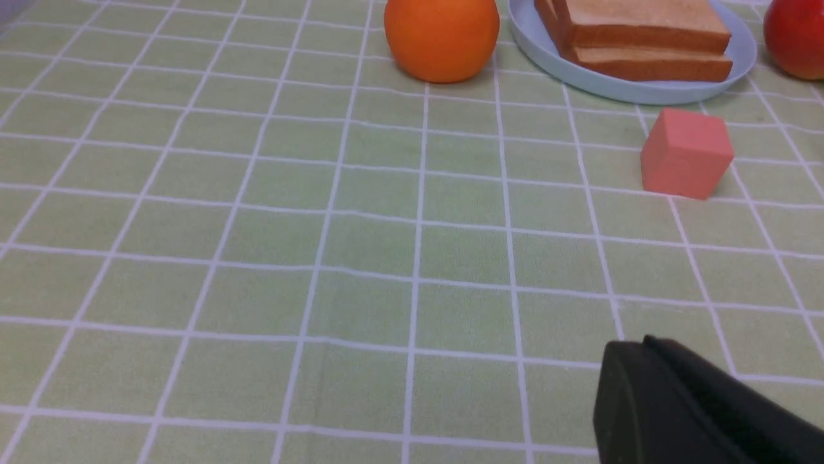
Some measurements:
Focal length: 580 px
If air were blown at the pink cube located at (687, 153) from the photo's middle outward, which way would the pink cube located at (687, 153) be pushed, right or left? right
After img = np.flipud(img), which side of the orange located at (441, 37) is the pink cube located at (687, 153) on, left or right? right
